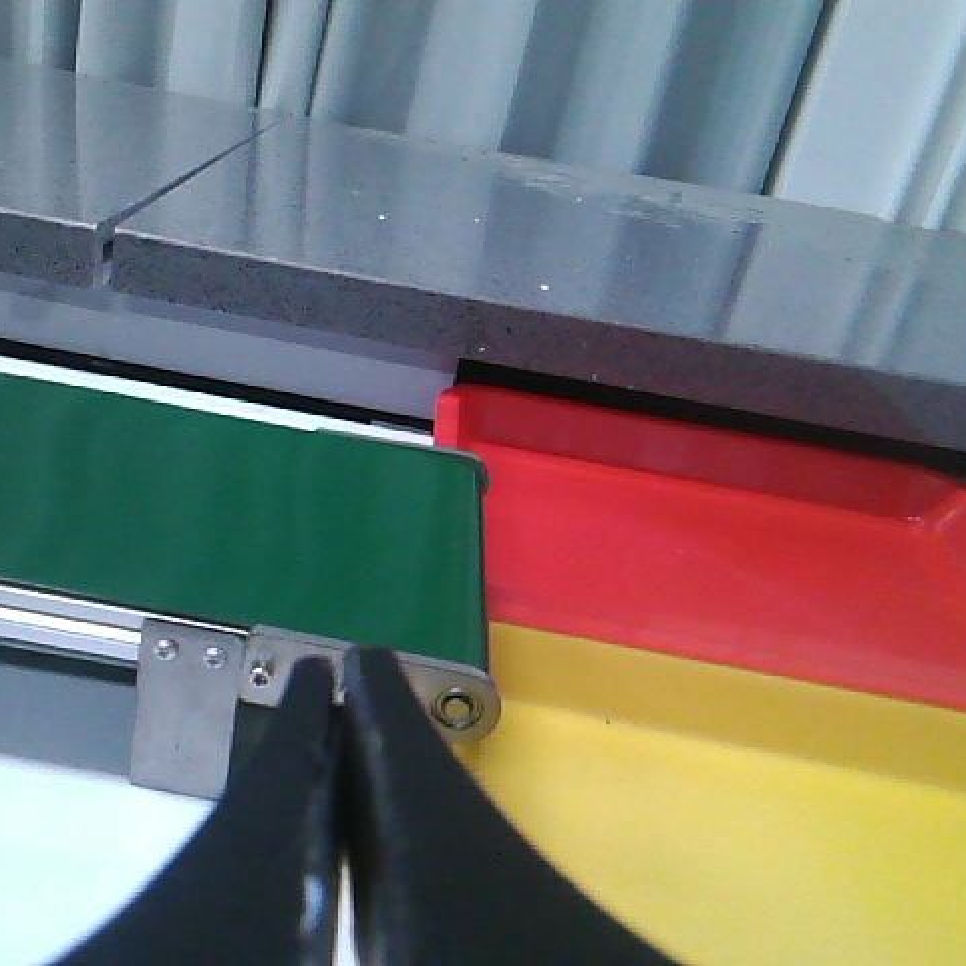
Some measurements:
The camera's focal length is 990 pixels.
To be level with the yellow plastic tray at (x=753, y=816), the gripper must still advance 20 centimeters.
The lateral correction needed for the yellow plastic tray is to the right.
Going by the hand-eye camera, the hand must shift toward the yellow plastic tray down.
